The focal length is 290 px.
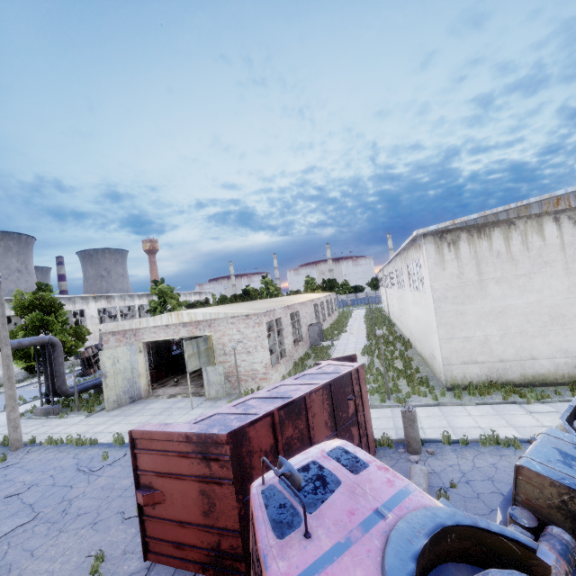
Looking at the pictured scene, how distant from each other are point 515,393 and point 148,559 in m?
15.0

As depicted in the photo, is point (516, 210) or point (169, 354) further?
point (169, 354)

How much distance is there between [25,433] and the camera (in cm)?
1658

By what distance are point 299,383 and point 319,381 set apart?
0.60 m

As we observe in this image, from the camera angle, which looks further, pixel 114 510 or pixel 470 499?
pixel 114 510

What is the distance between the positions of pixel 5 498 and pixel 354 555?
1390cm

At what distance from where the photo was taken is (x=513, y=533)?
3.09 meters

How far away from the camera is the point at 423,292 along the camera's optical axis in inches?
652

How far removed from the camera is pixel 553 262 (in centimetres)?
1320

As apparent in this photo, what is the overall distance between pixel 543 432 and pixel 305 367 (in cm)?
1799

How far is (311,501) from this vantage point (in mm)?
4945

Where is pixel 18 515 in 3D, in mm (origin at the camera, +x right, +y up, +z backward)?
(-8657, -7299, -9250)

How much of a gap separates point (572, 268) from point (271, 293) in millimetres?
58817

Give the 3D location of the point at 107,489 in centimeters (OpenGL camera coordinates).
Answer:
(-627, -699, -1001)

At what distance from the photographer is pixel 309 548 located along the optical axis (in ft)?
10.1

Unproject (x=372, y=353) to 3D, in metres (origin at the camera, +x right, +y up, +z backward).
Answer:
(6.72, -5.21, -23.00)

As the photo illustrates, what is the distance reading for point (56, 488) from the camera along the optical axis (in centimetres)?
1051

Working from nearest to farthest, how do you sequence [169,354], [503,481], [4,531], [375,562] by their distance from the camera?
[375,562] → [503,481] → [4,531] → [169,354]

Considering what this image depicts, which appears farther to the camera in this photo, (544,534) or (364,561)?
(544,534)

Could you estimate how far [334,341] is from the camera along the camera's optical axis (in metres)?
32.4

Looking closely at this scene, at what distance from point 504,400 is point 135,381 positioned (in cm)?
2108

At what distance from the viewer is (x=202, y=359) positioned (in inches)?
699

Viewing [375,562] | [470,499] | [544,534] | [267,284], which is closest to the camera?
[375,562]
